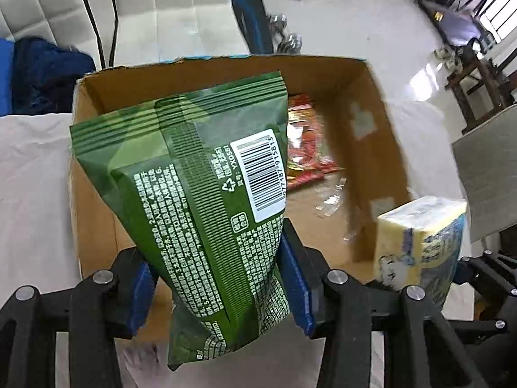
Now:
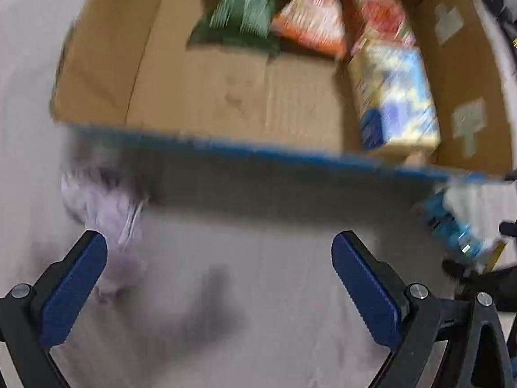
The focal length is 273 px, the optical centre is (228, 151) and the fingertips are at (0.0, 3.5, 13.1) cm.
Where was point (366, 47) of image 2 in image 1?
[293, 186]
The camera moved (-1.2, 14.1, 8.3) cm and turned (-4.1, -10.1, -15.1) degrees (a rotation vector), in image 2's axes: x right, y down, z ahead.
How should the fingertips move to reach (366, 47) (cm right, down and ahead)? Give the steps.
In image 1: (293, 186)
Lens distortion: too large to triangulate
Depth ≈ 21.0 cm
Right of the camera ≈ 12.5 cm
Down from the camera ≈ -9.4 cm
From the fingertips = (right, down, depth) - fingertips = (12.5, -9.4, 21.0) - (0.0, 3.5, 13.1) = (12.5, -12.9, 7.9) cm
Between the fingers? no
